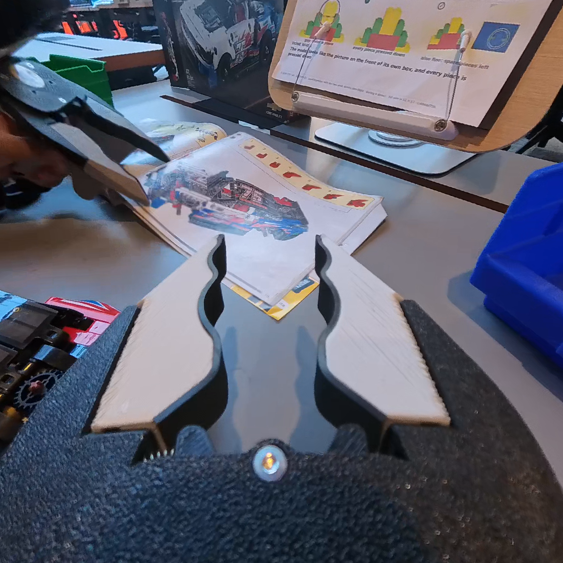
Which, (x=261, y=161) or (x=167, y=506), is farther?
(x=261, y=161)

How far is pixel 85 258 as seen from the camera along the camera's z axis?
0.286 m

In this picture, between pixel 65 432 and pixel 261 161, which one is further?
pixel 261 161

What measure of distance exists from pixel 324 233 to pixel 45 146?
282 millimetres

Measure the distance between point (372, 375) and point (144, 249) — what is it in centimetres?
27.6

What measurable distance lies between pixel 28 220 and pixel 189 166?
193 mm

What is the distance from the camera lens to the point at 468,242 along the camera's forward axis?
0.961 feet

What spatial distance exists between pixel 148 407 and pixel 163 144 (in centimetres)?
41.1

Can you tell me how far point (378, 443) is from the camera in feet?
0.222

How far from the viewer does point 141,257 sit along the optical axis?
28.6 cm

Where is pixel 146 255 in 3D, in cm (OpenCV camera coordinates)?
(-13.0, -2.7, 28.9)

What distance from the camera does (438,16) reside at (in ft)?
1.018

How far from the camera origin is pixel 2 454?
0.415 ft

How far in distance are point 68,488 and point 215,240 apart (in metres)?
0.093

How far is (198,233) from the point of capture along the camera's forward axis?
11.98 inches

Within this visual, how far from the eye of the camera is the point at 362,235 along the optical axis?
300 mm

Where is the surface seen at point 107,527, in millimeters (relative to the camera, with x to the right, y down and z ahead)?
(-25, 35, 45)

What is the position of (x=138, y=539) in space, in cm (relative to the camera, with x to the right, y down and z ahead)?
(-2.0, 3.6, 4.4)

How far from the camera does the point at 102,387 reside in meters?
0.068

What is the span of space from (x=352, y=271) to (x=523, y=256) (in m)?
0.181
